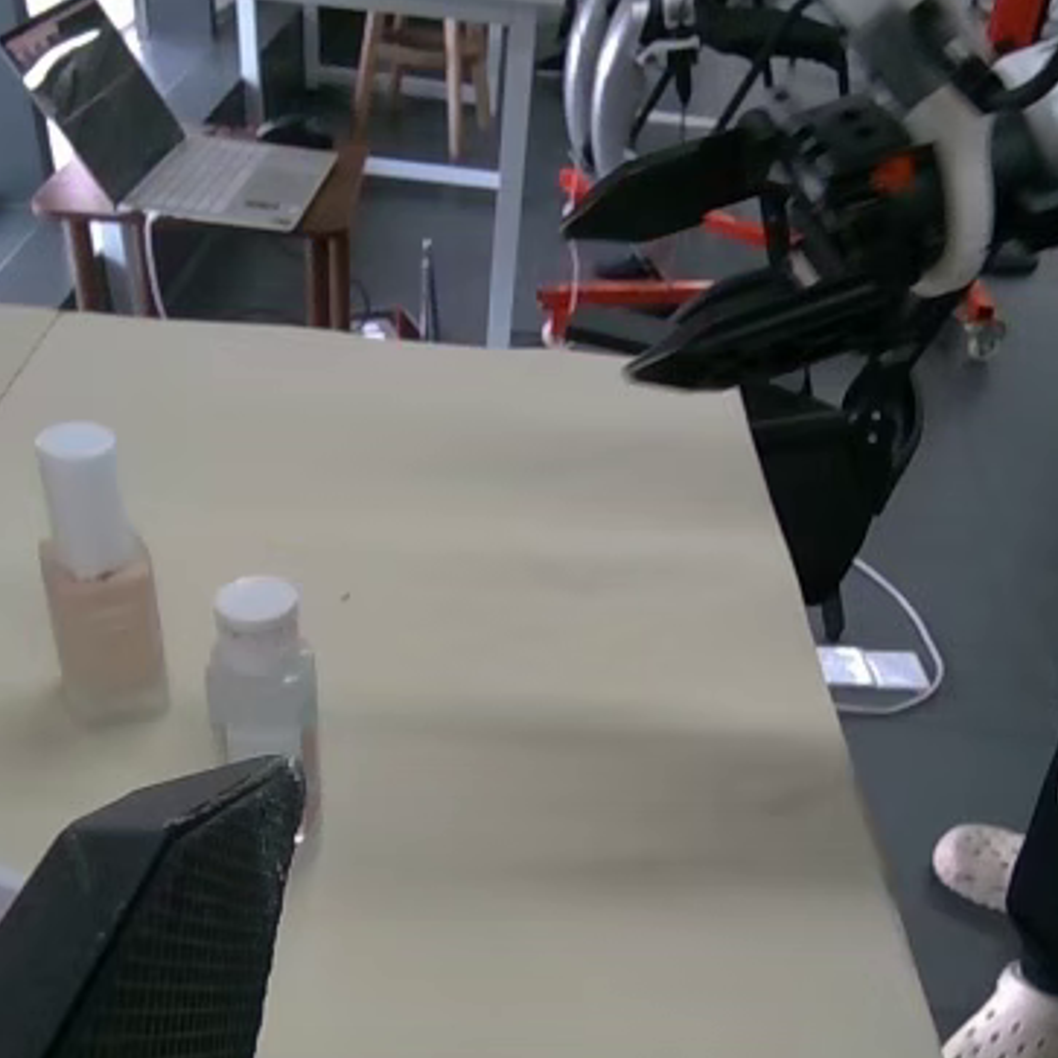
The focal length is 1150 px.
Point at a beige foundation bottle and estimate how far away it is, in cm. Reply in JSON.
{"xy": [94, 561], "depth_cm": 37.7}
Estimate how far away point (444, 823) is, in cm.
39.4
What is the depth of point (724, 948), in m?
0.366
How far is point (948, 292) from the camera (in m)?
0.345
